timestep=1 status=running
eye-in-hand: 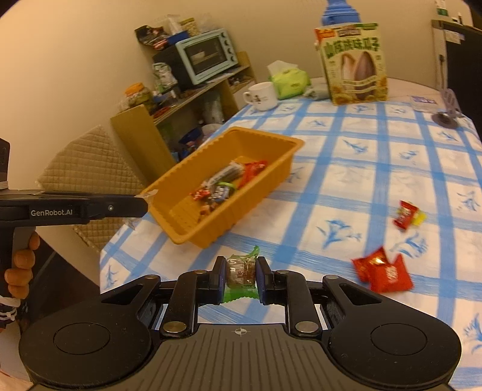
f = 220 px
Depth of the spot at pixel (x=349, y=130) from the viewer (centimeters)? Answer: About 46.8 cm.
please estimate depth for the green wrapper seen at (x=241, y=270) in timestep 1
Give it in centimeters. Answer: About 12.6 cm.
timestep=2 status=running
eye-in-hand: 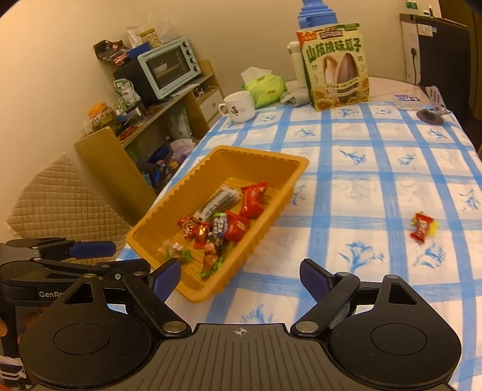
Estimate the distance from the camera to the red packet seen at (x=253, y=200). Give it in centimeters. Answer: About 37.1 cm.
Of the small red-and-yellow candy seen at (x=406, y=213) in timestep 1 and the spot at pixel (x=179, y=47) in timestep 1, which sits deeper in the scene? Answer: The spot at pixel (x=179, y=47) in timestep 1.
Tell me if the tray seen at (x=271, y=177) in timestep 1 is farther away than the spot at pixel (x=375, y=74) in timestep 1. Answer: Nope.
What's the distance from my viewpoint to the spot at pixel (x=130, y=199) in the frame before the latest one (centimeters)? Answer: About 18.8 cm.
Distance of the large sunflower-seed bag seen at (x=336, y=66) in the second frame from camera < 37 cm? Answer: Nope.
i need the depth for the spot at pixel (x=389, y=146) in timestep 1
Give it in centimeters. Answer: About 38.6 cm.
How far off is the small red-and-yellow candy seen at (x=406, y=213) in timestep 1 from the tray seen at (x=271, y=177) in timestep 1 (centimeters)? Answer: About 22.2 cm.
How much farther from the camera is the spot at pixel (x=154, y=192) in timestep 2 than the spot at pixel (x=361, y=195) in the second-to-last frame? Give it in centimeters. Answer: 70.6 cm.
